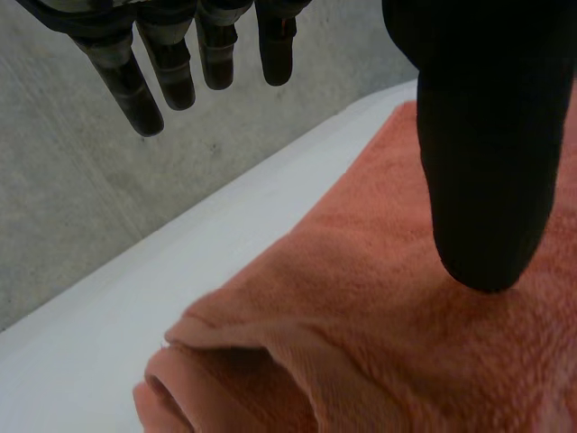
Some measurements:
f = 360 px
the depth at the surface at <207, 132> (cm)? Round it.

69 centimeters

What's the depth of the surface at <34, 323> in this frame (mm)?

462 millimeters

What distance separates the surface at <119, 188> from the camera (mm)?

600 millimeters

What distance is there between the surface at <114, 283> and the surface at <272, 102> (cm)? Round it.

50 centimeters

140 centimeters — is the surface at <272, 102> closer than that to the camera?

yes

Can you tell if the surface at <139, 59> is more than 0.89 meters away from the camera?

no

